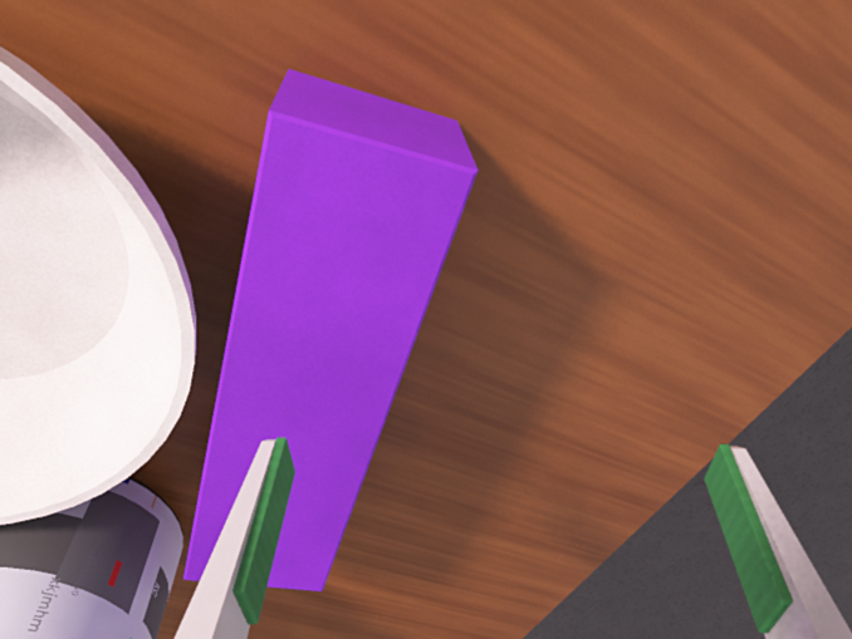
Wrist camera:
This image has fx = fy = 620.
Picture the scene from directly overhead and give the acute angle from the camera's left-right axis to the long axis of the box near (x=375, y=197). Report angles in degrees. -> roughly 73 deg
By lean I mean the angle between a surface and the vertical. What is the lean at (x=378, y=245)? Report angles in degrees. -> roughly 90 deg
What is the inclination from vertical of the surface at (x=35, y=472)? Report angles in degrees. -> roughly 26 deg
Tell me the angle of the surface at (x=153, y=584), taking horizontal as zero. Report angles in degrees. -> roughly 90 deg
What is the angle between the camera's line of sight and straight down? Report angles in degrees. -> roughly 35 deg
